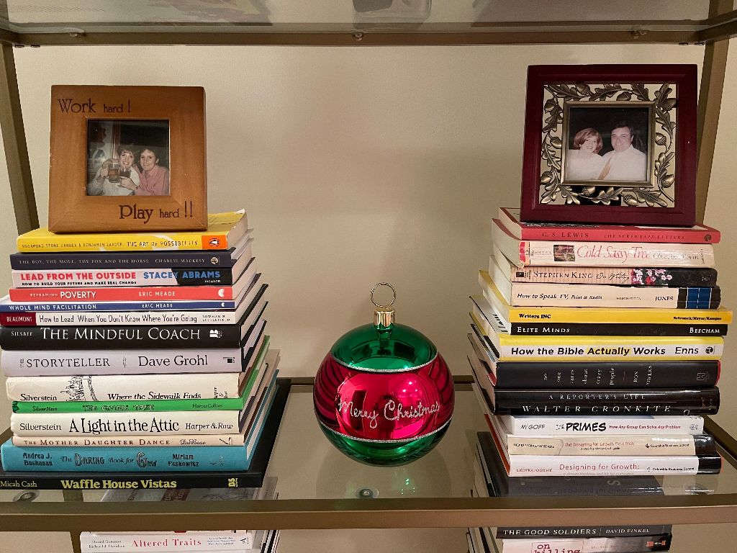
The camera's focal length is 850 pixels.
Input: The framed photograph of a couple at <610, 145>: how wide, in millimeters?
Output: Probably around 173 millimeters.
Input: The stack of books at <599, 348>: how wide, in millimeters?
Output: Probably around 249 millimeters.
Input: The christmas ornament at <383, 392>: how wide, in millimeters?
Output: Probably around 139 millimeters.
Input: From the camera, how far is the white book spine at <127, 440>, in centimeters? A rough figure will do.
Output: The depth is 82 centimeters.
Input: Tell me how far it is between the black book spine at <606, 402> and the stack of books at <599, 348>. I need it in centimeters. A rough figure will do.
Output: Straight line: 6 centimeters.
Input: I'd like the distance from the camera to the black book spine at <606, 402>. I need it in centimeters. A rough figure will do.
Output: I'd estimate 83 centimeters.
